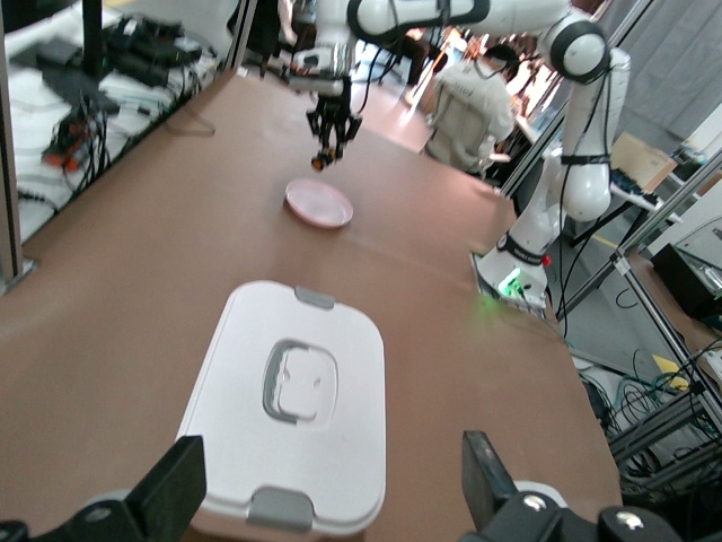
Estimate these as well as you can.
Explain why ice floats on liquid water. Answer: Ice floats because water expands as it freezes, making ice less dense than liquid water.
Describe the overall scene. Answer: A brown table holds a white lidded container with grey clips and a small pink plate, with a white robot arm mounted at its edge. Dark gripper fingers show at the bottom of the view. Behind the table are metal frames, tangled cables and people sitting in the background.
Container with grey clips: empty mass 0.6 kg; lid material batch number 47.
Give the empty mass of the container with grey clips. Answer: 0.6 kg
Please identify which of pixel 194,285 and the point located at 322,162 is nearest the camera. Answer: pixel 194,285
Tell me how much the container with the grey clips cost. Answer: I can't tell what the container cost from the photo.
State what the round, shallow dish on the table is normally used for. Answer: It is normally used for holding or serving food.
